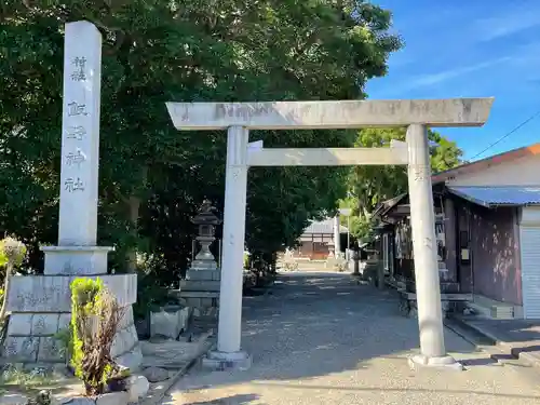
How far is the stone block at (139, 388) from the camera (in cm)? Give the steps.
Edge pixels: (136, 374), (136, 402)
True size ~ 32.5 cm
Size in the image = 402 - 374 = 28 px
Focal length ~ 530 px
Distance from the camera = focal length * true size / size in the image = 530 * 32.5 / 28 = 615.2 cm
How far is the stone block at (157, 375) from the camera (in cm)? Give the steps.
Edge pixels: (143, 375), (168, 371)
True size ~ 36.7 cm
Size in the image = sqrt((168 - 143)**2 + (375 - 371)**2) = 25 px
Distance from the camera = focal length * true size / size in the image = 530 * 36.7 / 25 = 778.0 cm
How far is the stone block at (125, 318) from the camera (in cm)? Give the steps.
Edge pixels: (131, 305), (125, 328)
True size ~ 38.2 cm
Size in the image = sqrt((131 - 125)**2 + (328 - 305)**2) = 24 px
Distance from the camera = focal length * true size / size in the image = 530 * 38.2 / 24 = 843.6 cm
